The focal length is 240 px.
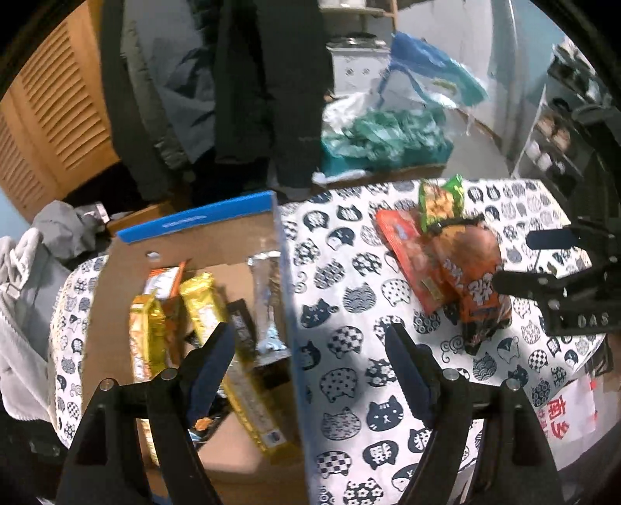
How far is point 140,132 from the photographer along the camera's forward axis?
1.230 feet

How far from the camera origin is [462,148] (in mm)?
1071

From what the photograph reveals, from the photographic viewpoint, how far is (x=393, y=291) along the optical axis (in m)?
0.276

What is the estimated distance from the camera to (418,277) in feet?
0.889

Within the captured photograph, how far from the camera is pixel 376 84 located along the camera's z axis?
1.451 feet

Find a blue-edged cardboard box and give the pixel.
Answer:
[193, 223]

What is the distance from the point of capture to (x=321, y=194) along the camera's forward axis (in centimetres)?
35.3

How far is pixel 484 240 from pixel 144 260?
43.8cm

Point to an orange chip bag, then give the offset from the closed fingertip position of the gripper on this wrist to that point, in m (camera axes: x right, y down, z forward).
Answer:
(473, 279), offset (0.187, -0.015, 0.092)

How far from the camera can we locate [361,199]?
35.1 centimetres

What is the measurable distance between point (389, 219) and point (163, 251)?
0.307m

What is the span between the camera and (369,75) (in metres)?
0.535

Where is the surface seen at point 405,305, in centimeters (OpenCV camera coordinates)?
(11.7, 5.3, 26.8)

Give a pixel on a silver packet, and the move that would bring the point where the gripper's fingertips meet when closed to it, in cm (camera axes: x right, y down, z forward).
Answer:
[268, 272], offset (-5.0, -2.2, 15.7)

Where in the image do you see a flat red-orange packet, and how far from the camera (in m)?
(407, 256), 0.282 m

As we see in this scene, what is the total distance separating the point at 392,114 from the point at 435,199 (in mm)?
351

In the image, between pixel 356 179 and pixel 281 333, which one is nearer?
pixel 281 333

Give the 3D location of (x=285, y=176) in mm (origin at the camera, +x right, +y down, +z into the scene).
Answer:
(-46, -170, 450)

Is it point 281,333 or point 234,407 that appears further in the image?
point 281,333

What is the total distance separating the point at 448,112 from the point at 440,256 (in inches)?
14.78

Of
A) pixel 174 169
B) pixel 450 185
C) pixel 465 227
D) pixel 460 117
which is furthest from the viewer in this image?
pixel 174 169

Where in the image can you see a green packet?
[441,197]
